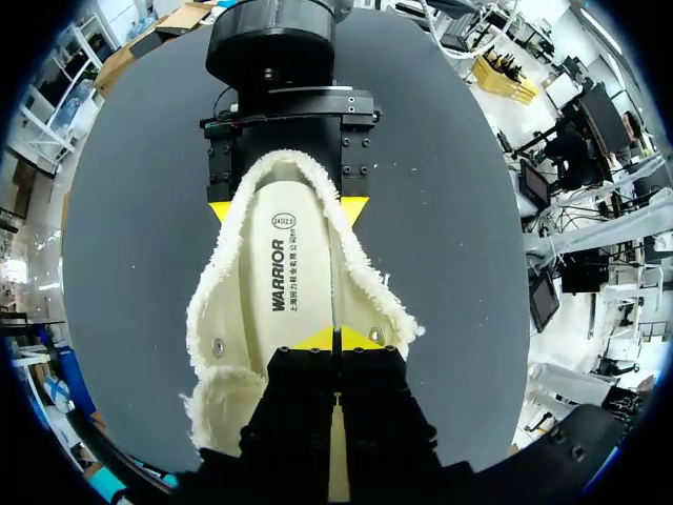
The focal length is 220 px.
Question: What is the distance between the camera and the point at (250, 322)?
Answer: 144mm from the camera.

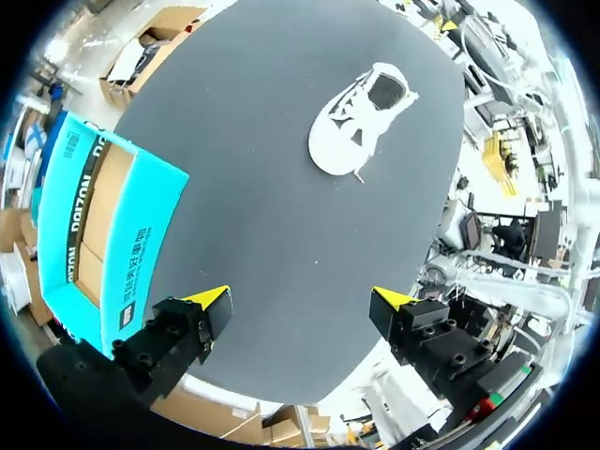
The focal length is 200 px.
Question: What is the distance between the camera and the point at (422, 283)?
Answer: 1046mm from the camera.

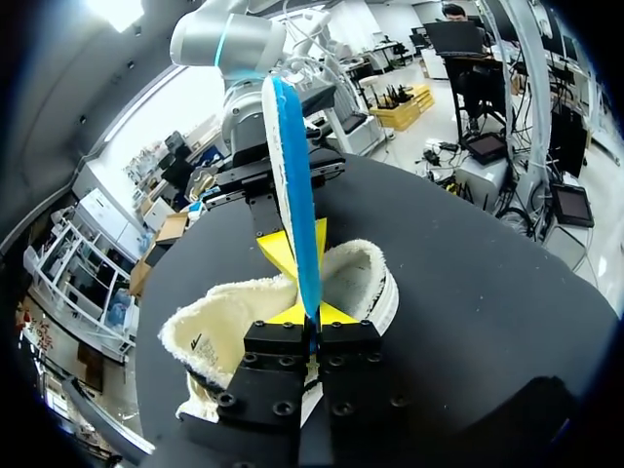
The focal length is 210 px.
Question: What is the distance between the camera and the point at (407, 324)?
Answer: 147mm from the camera.

